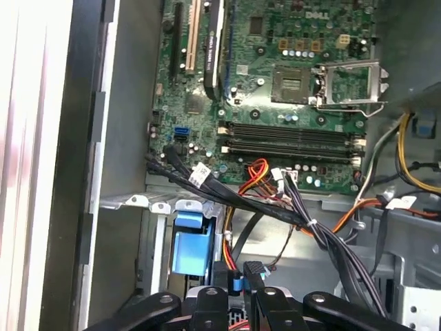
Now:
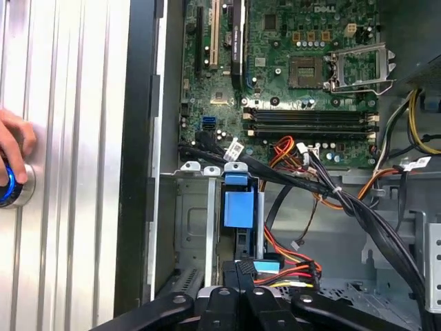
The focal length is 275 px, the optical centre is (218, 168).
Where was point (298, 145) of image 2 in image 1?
[272, 170]
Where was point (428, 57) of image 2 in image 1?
[422, 84]
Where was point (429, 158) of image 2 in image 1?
[414, 198]
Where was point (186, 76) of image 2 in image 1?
[160, 80]
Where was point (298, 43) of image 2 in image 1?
[285, 52]
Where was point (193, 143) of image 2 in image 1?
[162, 155]
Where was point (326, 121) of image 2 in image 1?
[308, 141]
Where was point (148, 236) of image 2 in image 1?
[81, 280]
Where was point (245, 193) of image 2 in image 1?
[199, 235]
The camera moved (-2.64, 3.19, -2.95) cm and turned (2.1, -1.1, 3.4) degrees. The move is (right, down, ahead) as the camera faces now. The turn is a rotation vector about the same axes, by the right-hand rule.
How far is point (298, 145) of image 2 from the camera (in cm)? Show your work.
In image 1: (272, 170)
Lens distortion: small
Corrected for the turn = (272, 170) rotated by (-2.1, 1.1, -3.4) degrees = (278, 177)
Disparity in y = 177 - 145 = 32 px
Pixels from centre = 177 - 168 = 9 px
Depth = (focal length * move down - pixels from centre * move ahead) / disparity = (275 * 3.19 - 9 * (-2.95)) / 32 = (877.25 - (-26.55)) / 32 = 903.8 / 32 = 28.2 cm
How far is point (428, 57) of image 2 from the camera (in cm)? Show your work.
In image 1: (422, 84)
Lens distortion: small
Corrected for the turn = (422, 84) rotated by (-2.1, 1.1, -3.4) degrees = (423, 82)
Disparity in y = 82 - 57 = 25 px
Pixels from centre = 82 - 168 = -86 px
Depth = (focal length * move down - pixels from centre * move ahead) / disparity = (275 * 3.19 - (-86) * (-2.95)) / 25 = (877.25 - 253.7) / 25 = 623.55 / 25 = 24.9 cm
